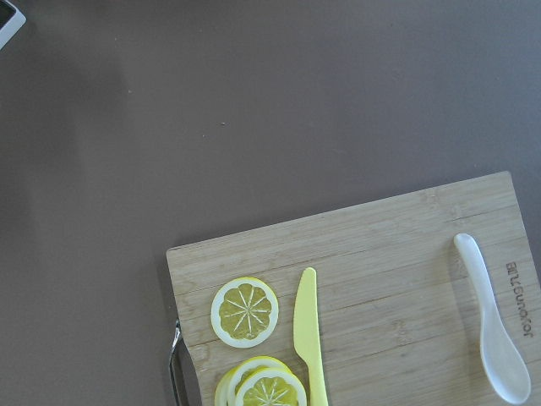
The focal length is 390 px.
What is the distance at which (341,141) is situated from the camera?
1.236 feet

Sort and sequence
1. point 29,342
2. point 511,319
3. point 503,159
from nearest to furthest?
1. point 29,342
2. point 511,319
3. point 503,159

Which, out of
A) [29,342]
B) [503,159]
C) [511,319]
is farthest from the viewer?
[503,159]

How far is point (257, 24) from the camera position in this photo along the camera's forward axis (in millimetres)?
382

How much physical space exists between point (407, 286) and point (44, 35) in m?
0.403

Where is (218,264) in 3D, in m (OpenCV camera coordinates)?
(-0.045, 0.051, 0.340)

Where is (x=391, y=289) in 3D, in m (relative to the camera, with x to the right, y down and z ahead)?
(0.108, 0.075, 0.352)

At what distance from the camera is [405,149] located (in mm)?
382

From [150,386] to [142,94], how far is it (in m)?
0.259

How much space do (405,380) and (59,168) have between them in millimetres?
358

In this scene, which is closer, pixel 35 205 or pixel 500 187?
pixel 35 205

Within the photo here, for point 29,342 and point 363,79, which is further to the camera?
point 363,79

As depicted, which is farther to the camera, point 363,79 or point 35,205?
point 363,79

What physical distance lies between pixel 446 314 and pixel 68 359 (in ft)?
1.091

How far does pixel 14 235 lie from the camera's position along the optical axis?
1.113 ft

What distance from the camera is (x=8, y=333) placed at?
1.082 ft

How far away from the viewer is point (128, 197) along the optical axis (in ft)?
1.156

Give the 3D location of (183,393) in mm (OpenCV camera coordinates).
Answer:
(-75, 161, 336)

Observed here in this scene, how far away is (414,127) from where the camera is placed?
385 millimetres

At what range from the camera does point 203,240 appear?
0.354 m

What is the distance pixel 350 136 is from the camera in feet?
1.241

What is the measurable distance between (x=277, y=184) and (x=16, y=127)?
9.42 inches

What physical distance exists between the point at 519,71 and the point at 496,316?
249mm
